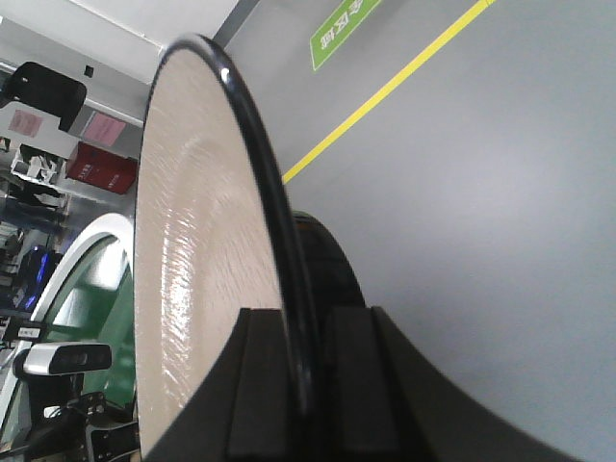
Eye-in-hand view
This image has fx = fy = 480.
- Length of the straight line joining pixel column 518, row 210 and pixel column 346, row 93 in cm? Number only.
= 101.2
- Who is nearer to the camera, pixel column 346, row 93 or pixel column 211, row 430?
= pixel column 211, row 430
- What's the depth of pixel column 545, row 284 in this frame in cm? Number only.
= 118.1
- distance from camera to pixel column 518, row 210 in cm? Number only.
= 128.9
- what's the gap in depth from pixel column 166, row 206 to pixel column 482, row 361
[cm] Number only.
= 104.9
